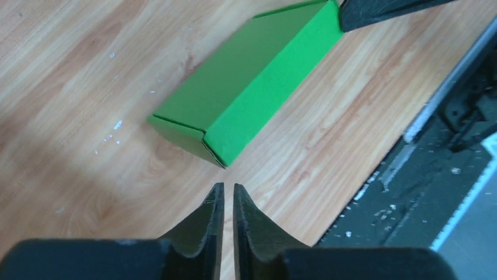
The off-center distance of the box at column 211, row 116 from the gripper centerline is 9 mm to the left.
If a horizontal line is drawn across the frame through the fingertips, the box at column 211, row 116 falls above it.
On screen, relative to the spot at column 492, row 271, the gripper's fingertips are higher.
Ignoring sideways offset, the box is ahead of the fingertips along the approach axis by 30 mm.
